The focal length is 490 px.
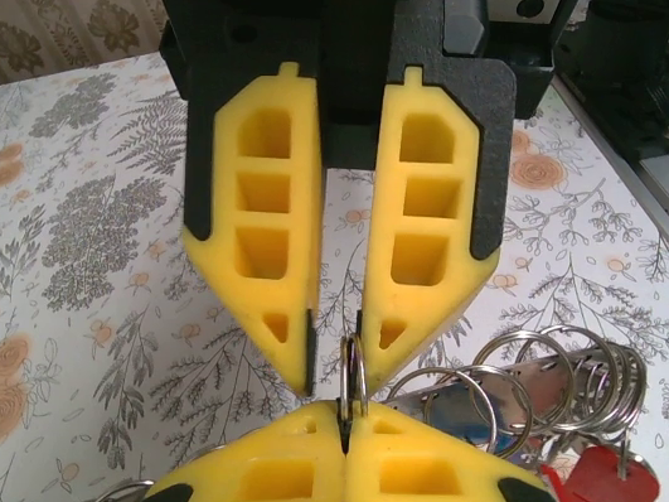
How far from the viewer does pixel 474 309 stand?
0.293 meters

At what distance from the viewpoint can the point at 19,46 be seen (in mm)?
662

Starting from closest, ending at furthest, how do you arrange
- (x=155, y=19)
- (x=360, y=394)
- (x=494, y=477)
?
(x=494, y=477) → (x=360, y=394) → (x=155, y=19)

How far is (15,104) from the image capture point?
1.940 ft

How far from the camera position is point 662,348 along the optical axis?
0.844 ft

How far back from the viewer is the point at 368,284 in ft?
0.310

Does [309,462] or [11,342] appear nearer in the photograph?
[309,462]

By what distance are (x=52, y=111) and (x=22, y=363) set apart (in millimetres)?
355

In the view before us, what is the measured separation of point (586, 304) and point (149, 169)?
14.67 inches

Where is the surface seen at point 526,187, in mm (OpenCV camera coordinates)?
(138, -46, 353)

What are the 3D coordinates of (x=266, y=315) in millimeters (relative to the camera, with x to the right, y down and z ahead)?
(-13, 13, 96)

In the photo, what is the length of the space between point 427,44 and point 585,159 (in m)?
0.312

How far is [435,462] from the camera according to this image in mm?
71

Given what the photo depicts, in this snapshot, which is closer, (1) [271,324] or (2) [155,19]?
(1) [271,324]

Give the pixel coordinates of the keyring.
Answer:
[350,386]

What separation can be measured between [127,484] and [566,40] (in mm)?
460

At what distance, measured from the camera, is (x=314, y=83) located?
100mm

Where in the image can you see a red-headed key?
(602, 487)

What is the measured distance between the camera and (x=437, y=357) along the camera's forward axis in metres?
0.276
